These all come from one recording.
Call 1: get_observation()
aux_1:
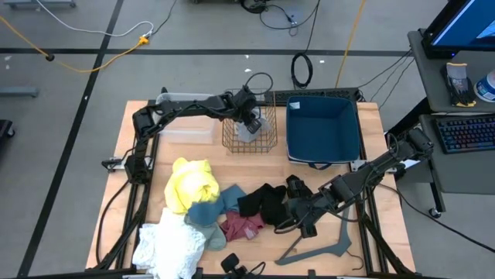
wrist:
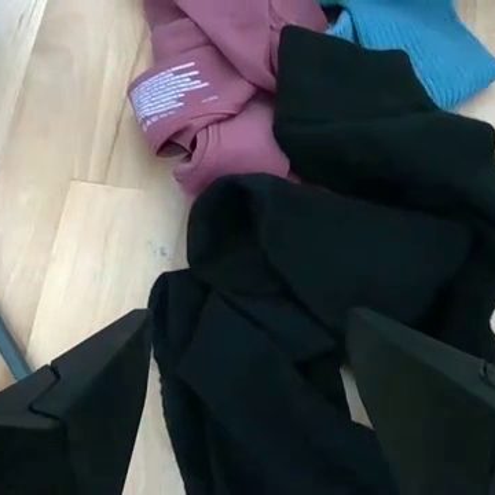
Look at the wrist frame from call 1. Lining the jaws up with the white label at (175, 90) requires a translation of 2.6 centimeters left and 5.2 centimeters up.
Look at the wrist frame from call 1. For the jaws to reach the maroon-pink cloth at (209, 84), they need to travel 0.7 centimeters left, 5.5 centimeters up and 16.0 centimeters forward.
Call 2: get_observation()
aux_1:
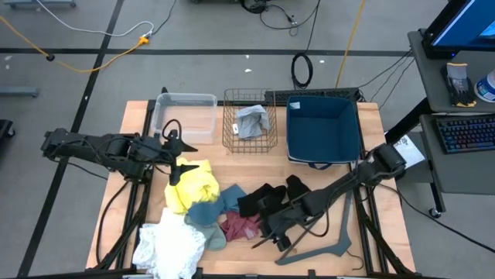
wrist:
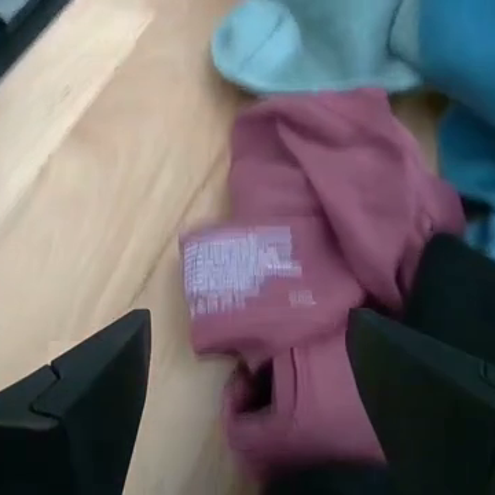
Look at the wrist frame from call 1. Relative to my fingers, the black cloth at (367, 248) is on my right.
